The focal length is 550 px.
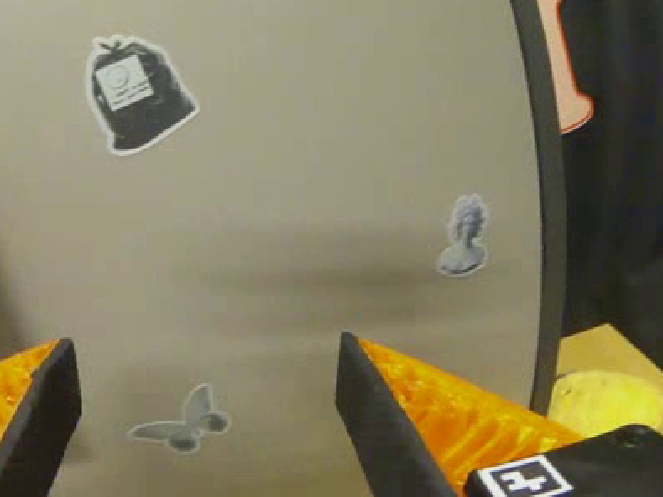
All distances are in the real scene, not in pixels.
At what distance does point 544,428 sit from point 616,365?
0.86 metres

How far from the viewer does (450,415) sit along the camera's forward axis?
0.395 ft

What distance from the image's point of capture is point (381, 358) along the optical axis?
0.495 ft

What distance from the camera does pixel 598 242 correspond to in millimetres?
995

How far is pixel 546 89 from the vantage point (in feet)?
0.90

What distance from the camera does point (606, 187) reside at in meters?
0.96

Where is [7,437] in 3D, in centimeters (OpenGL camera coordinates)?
(-6.3, -5.0, -9.2)

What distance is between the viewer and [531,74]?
0.882 feet

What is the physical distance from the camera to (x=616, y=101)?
35.30 inches

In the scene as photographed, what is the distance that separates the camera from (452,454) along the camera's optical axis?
0.343 ft

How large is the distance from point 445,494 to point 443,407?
37 millimetres

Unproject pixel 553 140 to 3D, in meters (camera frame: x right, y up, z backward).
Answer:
(0.130, 0.062, -0.286)

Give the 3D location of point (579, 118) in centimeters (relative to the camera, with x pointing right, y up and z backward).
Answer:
(47.2, 23.6, -89.7)

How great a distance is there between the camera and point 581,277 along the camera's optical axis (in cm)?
101.9
